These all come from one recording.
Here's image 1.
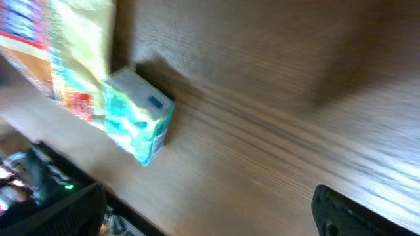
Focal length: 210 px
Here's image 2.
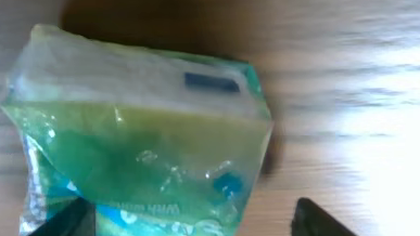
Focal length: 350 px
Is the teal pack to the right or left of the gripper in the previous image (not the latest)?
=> Left
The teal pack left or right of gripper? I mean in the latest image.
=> Left
